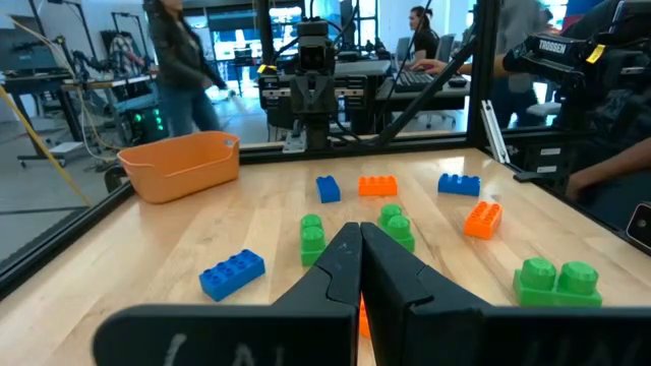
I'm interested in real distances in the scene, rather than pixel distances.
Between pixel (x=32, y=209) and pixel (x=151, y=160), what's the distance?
approximately 2805 millimeters

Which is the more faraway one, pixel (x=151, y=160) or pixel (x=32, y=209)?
pixel (x=32, y=209)

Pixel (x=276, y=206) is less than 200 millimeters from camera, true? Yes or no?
no

